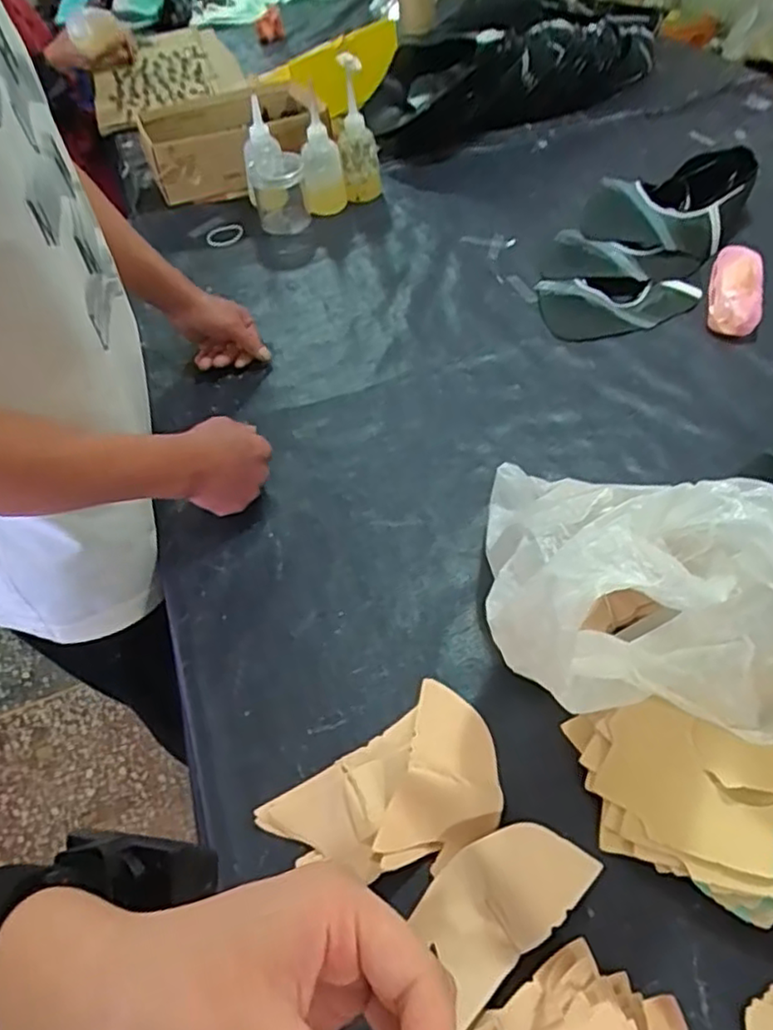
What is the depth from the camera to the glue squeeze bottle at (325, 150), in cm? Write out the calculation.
Edges: (311, 95), (328, 216)
Real size across the view ≈ 18.7 cm
Size in pixels = √((328 − 311)² + (216 − 95)²) = 122 px
Focal length ≈ 660 px
Depth = focal length × real size ÷ size in pixels = 660 × 18.7 ÷ 122 = 101.2 cm
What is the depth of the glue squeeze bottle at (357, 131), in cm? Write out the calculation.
Edges: (339, 53), (367, 203)
Real size across the view ≈ 23.0 cm
Size in pixels = √((367 − 339)² + (203 − 53)²) = 153 px
Depth = focal length × real size ÷ size in pixels = 660 × 23.0 ÷ 153 = 99.2 cm
